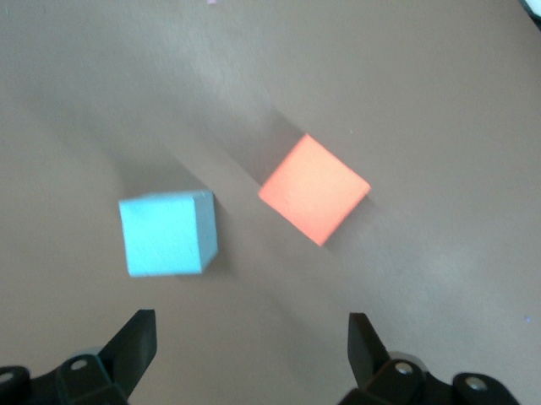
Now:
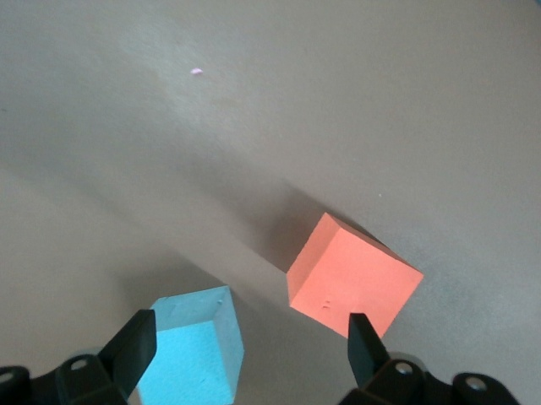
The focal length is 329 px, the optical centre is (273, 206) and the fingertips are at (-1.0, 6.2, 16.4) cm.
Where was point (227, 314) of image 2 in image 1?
[207, 208]
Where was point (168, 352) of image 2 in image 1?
[153, 220]
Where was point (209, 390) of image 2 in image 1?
[182, 257]
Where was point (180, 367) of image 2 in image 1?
[161, 235]
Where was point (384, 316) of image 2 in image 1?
[334, 217]
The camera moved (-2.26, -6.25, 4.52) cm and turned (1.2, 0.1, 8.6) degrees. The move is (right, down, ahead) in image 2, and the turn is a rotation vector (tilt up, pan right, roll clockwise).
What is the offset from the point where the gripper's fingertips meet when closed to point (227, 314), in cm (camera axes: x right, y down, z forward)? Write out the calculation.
In image 1: (207, 208)
Lens distortion: small
Without the rotation = (207, 208) rotated by (-1.2, -0.1, -8.6) degrees = (208, 225)
Disparity in y = 225 − 314 = -89 px
Pixels from centre = 225 − 206 = 19 px
Depth = (focal length × move down − pixels from centre × move ahead) / disparity = (329 × (-6.25) − 19 × 4.52) / (-89) = (-2056.25 − 85.88) / (-89) = -2142.13 / (-89) = 24.1 cm
Right of the camera = (x − centre x) × depth / focal length = (227 − 273) × 24.1 / 329 = -3.4 cm
Down from the camera = (y − centre y) × depth / focal length = (314 − 206) × 24.1 / 329 = 7.9 cm
From the fingertips = (right, down, depth) − fingertips = (-3.4, 7.9, 24.1) − (-1.0, 6.2, 16.4) = (-2.4, 1.7, 7.7) cm
Would closing now pinch that exact spot? no
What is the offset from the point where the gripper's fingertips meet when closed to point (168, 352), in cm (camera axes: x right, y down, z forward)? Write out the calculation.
In image 1: (153, 220)
Lens distortion: small
Without the rotation = (153, 220) rotated by (-1.2, -0.1, -8.6) degrees = (156, 245)
Disparity in y = 245 − 352 = -107 px
Pixels from centre = 245 − 206 = 39 px
Depth = (focal length × move down − pixels from centre × move ahead) / disparity = (329 × (-6.25) − 39 × 4.52) / (-107) = (-2056.25 − 176.28) / (-107) = -2232.53 / (-107) = 20.9 cm
Right of the camera = (x − centre x) × depth / focal length = (168 − 273) × 20.9 / 329 = -6.7 cm
Down from the camera = (y − centre y) × depth / focal length = (352 − 206) × 20.9 / 329 = 9.3 cm
From the fingertips = (right, down, depth) − fingertips = (-6.7, 9.3, 20.9) − (-1.0, 6.2, 16.4) = (-5.7, 3.1, 4.5) cm
Would closing now pinch that exact spot? no
